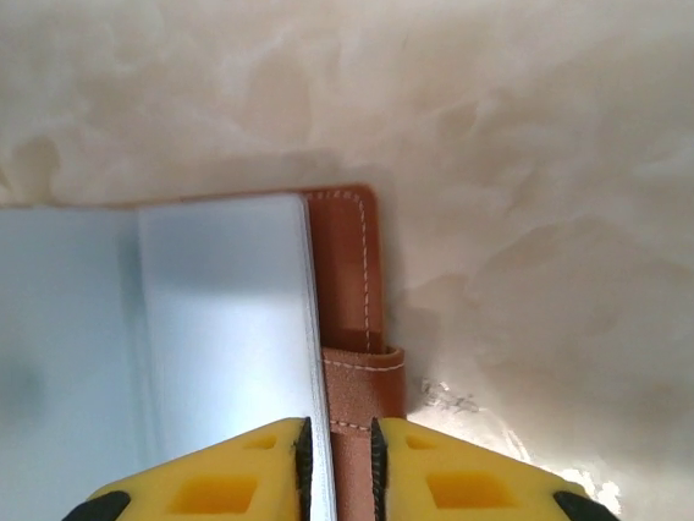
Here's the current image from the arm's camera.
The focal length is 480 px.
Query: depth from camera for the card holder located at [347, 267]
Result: It's roughly 4.7 inches from the lens.
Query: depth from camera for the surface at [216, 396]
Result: It's roughly 5.1 inches from the lens.
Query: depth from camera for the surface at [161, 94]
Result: It's roughly 5.7 inches from the lens.
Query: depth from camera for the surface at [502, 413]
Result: It's roughly 4.6 inches from the lens.
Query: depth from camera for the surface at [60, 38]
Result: It's roughly 6.3 inches from the lens.
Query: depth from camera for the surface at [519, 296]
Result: It's roughly 4.4 inches from the lens.
